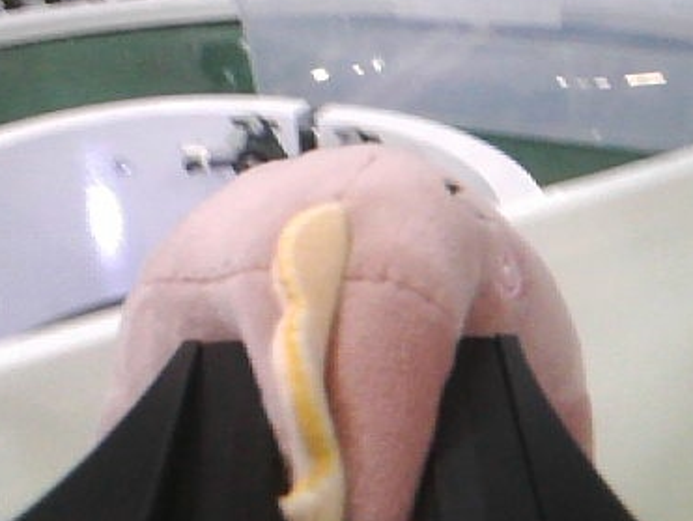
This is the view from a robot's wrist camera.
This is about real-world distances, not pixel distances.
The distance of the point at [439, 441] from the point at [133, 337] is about 2 in.
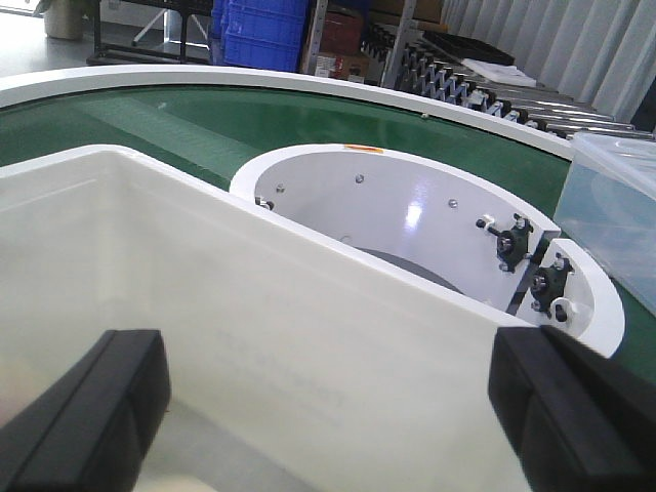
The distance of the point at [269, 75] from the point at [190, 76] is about 10 in.
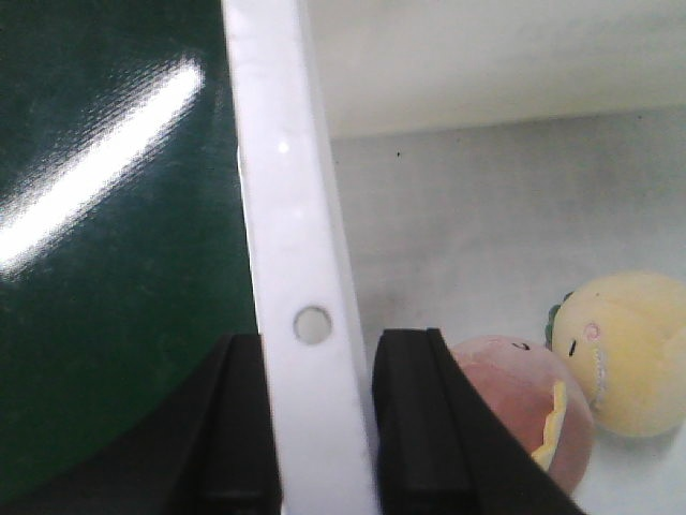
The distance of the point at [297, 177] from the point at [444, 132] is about 11 in.
